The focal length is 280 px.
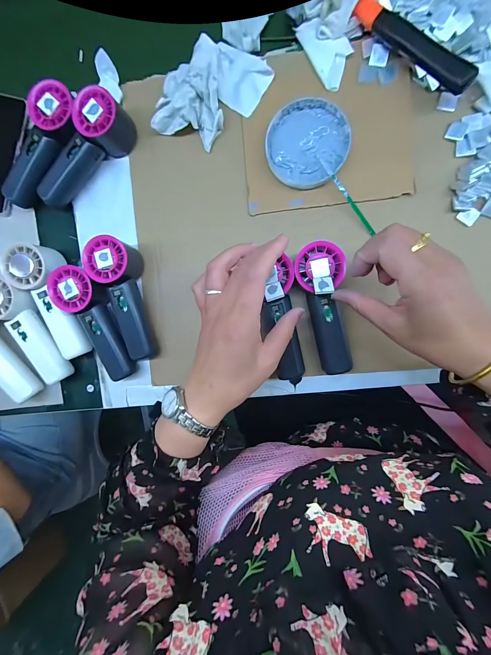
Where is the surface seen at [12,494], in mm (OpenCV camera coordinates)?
(-332, 239, 402)

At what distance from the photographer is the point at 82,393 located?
16.05 inches

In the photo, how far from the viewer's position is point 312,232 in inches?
14.52

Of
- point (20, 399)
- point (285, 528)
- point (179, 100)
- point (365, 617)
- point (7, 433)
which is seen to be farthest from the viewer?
point (7, 433)

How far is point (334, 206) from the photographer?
0.352 meters

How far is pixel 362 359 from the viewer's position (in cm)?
35.0

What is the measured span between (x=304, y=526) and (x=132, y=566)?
160 mm

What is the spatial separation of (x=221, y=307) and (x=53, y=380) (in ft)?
0.952

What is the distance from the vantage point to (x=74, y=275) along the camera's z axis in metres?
0.345

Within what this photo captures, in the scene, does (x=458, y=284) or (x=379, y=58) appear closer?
(x=458, y=284)

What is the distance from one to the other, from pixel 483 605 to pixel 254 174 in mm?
427

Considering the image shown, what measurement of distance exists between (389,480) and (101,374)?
0.373m

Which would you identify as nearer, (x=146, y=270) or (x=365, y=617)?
(x=365, y=617)

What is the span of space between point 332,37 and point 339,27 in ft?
0.036

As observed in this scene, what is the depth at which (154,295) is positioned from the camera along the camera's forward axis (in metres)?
0.390

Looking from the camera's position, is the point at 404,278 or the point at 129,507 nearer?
the point at 404,278

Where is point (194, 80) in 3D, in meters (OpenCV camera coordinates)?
(-0.060, -0.290, 0.330)

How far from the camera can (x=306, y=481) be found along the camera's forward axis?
22.9 centimetres

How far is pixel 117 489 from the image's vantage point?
0.948ft

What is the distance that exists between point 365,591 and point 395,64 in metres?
0.513

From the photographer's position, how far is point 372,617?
150 millimetres

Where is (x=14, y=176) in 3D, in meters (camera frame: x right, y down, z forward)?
(-0.305, -0.199, 0.372)

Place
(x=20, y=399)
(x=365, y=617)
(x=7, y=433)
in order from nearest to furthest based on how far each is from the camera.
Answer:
1. (x=365, y=617)
2. (x=20, y=399)
3. (x=7, y=433)
